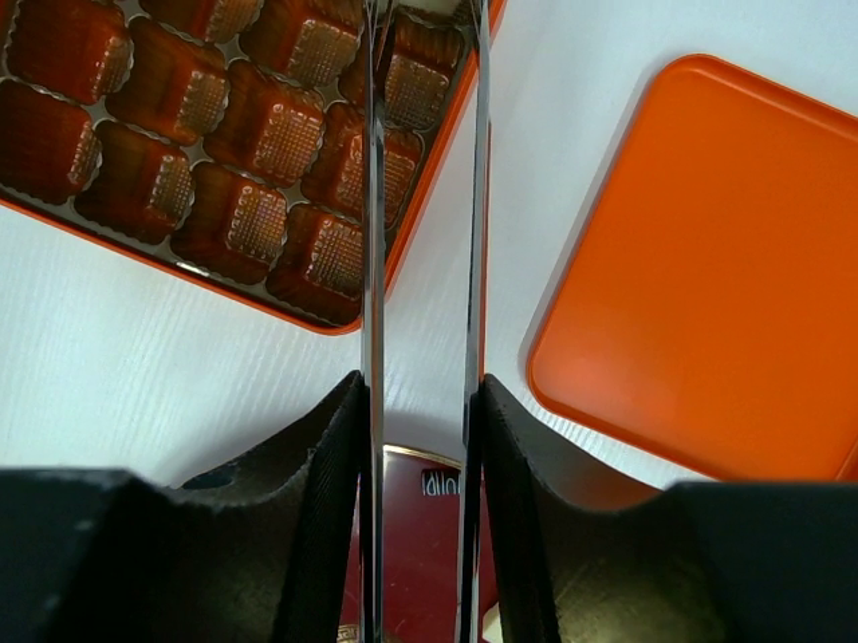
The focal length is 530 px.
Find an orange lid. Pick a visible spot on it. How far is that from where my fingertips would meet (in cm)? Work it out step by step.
Where the fingertips would meet: at (421, 384), depth ~ 14.9 cm
Orange lid: at (711, 268), depth ~ 26.4 cm
Ahead = object depth - fingertip depth = 26.4 - 14.9 = 11.5 cm
Right of the fingertips ~ 14.4 cm
Down from the fingertips ~ -4.4 cm
Straight-line distance = sqrt(ahead**2 + right**2 + down**2) = sqrt(11.5**2 + 14.4**2 + (-4.4)**2) = 18.9 cm
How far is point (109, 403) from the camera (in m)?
0.279
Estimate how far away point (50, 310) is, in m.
0.273
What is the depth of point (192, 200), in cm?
24.3
